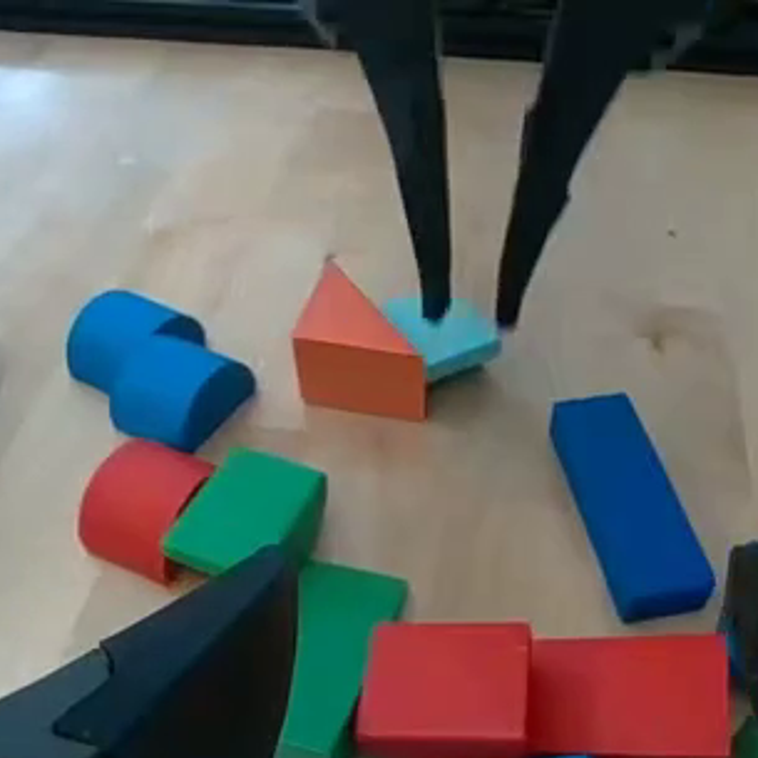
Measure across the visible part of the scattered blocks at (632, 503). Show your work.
Real span: about 2.7 cm
Edges: (585, 521), (674, 488)
Span in pixels = sqrt((674 - 585)^2 + (521 - 488)^2) = 95 px
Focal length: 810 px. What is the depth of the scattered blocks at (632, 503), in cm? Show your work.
Depth = focal length * real span / span in pixels = 810 * 2.7 / 95 = 23.0 cm
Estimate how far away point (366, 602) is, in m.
0.210
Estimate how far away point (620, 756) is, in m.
0.176
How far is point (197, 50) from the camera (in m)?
0.448
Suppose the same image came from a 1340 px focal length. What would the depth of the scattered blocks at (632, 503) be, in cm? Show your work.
Depth = focal length * real span / span in pixels = 1340 * 2.7 / 95 = 38.1 cm
